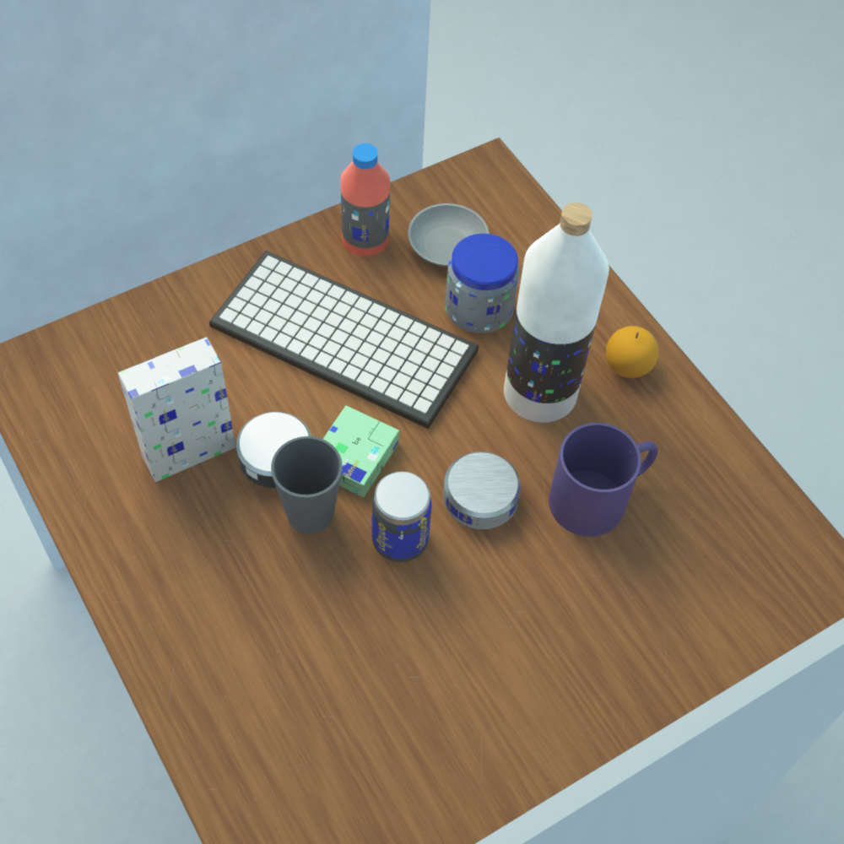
When the spot at (x=651, y=705) and the keyboard @ (x=346, y=338) are compared by distance to the camera, the closer is the spot at (x=651, y=705).
Going straight from the bottle @ (x=555, y=318) to the keyboard @ (x=346, y=338) covers 0.31 m.
The segment joining the spot at (x=153, y=628) and the box @ (x=179, y=408) has a length of 0.23 m.
In camera coordinates, the spot at (x=153, y=628) has a depth of 1.31 m.
Between the spot at (x=680, y=835) and the spot at (x=380, y=540), the distance is 0.68 m.
The estimated depth of the spot at (x=680, y=835) from the camera is 1.68 m.
Looking through the camera, the bottle @ (x=555, y=318) is about 1.30 m away.
The spot at (x=651, y=705) and the spot at (x=201, y=249) are 1.00 m apart.
